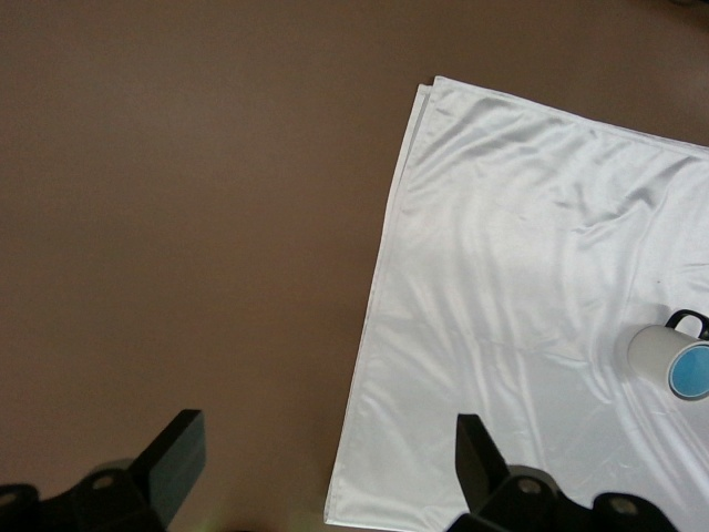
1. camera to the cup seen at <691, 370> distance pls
62.4 cm.
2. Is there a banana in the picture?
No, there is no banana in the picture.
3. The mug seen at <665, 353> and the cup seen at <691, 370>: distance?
5.4 cm.
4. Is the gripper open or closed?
The gripper is open.
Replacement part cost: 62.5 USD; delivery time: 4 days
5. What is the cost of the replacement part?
The replacement part costs 62.5 USD.
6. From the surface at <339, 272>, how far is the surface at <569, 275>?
34.8 cm.
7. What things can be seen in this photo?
A mug, a white cloth, a brown surface and two black gripper fingers are in view.
